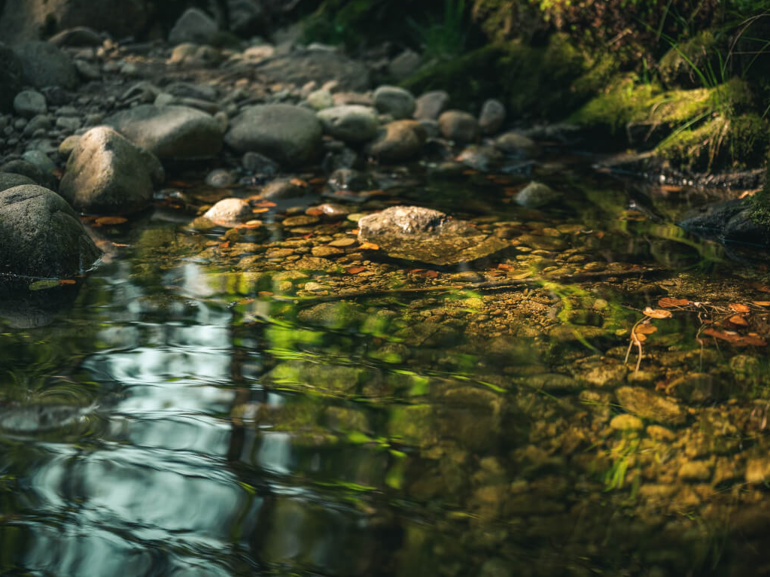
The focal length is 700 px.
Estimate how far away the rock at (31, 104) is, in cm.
524.2
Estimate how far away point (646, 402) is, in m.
2.039
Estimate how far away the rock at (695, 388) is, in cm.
213.1
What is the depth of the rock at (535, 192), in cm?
431.2
